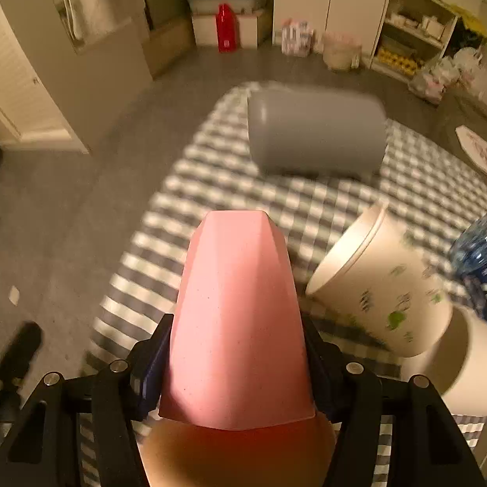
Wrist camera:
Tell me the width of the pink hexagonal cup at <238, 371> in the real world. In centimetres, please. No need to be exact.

5 centimetres

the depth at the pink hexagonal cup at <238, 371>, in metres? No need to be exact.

0.08 metres

